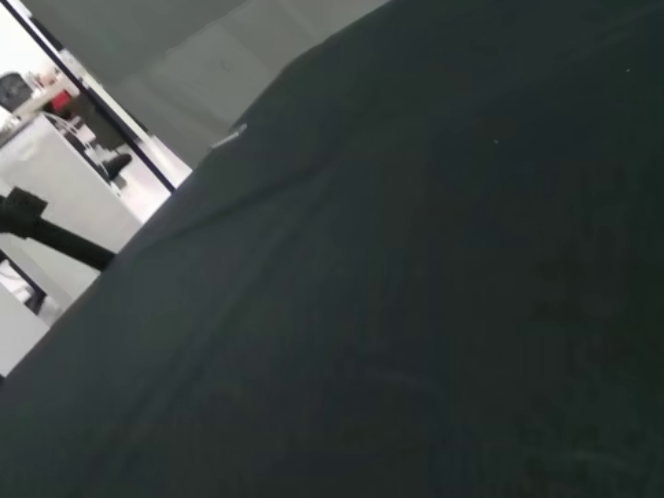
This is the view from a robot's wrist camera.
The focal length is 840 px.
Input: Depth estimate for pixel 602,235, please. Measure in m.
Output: 0.280 m.
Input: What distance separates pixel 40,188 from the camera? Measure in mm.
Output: 2479 mm.
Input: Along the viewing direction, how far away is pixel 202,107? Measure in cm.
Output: 232.7 cm.
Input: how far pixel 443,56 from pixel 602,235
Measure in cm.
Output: 30.0 cm.
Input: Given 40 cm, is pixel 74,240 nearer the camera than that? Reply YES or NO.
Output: NO.
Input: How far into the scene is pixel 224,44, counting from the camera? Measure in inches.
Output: 81.0 in.
